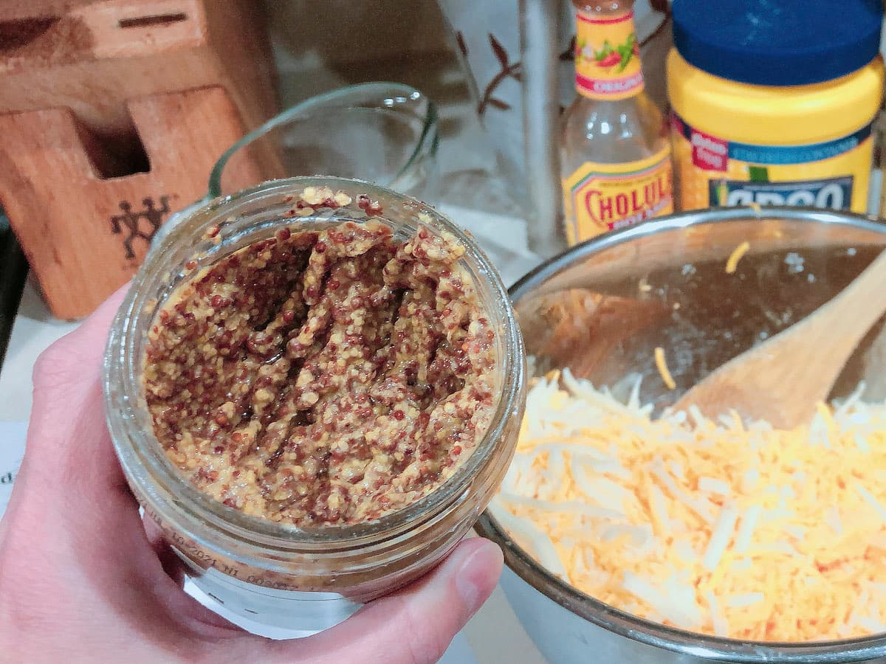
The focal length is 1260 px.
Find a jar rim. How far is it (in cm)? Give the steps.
Pixel: (258, 527)
Edges: (106, 417), (521, 342)
Size in the image = sqrt((521 - 106)^2 + (417 - 342)^2) = 422 px
Physical size ≈ 8.5 cm
Depth = focal length * physical size / size in the image = 1260 * 8.5 / 422 = 25.4 cm
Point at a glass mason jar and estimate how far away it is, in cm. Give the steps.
Pixel: (264, 545)
Edges: (246, 191), (338, 620)
Size in the image = sqrt((338 - 246)^2 + (620 - 191)^2) = 439 px
Physical size ≈ 9.0 cm
Depth = focal length * physical size / size in the image = 1260 * 9.0 / 439 = 25.8 cm
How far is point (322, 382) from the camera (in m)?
0.274
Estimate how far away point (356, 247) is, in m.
0.275
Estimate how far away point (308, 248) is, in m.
0.285
